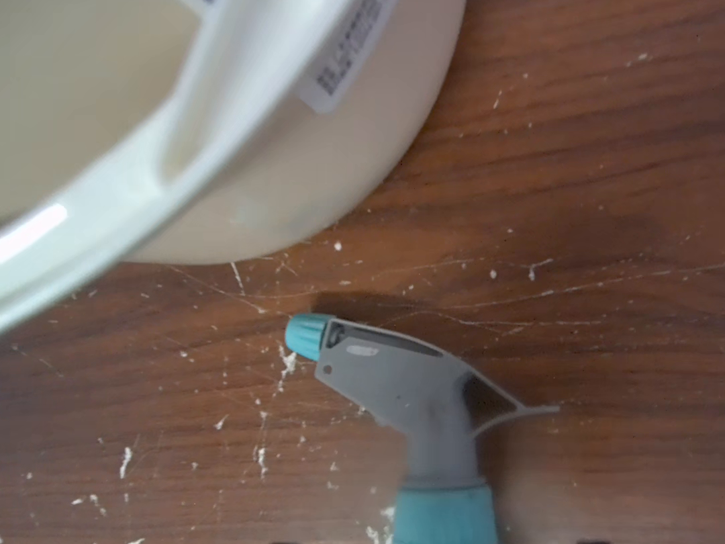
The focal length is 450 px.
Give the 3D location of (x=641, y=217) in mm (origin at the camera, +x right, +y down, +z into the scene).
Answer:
(90, -16, 137)

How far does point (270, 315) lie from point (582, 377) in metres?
0.117

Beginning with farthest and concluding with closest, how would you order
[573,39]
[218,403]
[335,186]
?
[218,403] → [573,39] → [335,186]

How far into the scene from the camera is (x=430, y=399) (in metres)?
0.141

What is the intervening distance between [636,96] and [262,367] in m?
0.161

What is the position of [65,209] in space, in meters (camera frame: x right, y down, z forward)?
(-0.041, -0.008, 0.069)

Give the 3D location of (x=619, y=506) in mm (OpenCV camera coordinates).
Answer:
(82, 70, 130)

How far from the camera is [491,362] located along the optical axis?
0.489 ft

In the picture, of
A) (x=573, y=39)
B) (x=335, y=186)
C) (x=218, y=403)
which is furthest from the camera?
(x=218, y=403)

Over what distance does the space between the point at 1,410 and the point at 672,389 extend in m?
0.289

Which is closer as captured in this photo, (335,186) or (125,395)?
(335,186)

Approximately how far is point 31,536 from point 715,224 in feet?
1.000

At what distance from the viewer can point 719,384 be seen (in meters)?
0.123

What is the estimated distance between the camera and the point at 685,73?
0.137m

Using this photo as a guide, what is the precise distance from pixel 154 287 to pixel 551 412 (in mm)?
168

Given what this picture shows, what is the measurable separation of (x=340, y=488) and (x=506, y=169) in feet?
0.404

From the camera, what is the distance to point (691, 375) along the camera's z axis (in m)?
0.126

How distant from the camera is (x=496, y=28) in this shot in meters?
0.162

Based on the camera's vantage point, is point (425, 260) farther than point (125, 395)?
No

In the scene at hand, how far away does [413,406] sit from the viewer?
0.463 feet

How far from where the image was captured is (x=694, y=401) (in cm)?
12.5

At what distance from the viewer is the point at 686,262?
0.428 feet

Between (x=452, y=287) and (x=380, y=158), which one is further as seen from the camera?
(x=452, y=287)
